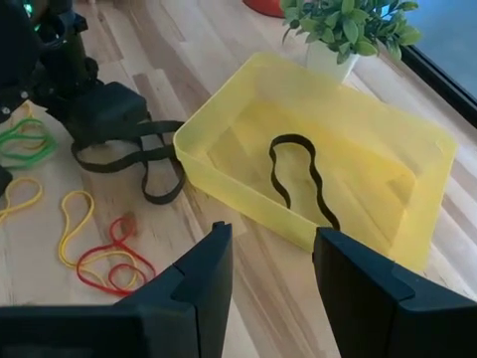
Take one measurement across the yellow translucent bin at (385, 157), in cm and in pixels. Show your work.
Actual span: about 25.9 cm
Opposite edges: (197, 111), (436, 216)
Apparent span = sqrt((436 - 197)^2 + (216 - 111)^2) = 261 px
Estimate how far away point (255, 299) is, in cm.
30.8
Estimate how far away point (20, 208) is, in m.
0.336
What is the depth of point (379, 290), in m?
0.064
